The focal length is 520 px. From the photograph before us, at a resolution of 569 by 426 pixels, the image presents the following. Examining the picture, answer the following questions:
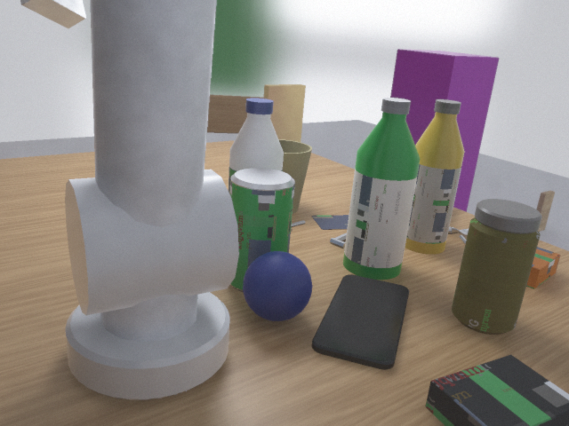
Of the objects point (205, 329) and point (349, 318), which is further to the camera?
point (349, 318)

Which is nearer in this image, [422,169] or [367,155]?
[367,155]

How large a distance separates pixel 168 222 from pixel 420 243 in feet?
1.335

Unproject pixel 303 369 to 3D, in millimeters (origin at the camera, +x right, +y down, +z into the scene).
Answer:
(16, 132, 437)

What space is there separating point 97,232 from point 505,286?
0.362m

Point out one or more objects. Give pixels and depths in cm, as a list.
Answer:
- ball (277, 286): 46.7 cm
- bottle (436, 180): 64.7 cm
- jar (496, 265): 48.0 cm
- phone (363, 322): 49.7 cm

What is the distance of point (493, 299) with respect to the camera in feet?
1.611

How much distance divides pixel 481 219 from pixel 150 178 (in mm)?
308

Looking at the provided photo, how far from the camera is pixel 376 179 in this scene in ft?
1.847

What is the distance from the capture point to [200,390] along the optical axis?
0.402m

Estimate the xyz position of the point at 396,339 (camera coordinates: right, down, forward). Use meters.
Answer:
(0.102, 0.115, 0.475)

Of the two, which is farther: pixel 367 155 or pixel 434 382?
pixel 367 155

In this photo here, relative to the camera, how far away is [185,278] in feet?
1.254

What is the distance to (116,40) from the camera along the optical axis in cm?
30.7

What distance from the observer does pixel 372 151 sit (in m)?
0.563

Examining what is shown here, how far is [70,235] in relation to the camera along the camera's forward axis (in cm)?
40.4

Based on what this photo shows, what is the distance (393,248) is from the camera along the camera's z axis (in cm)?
59.1

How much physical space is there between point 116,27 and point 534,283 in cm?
52.8
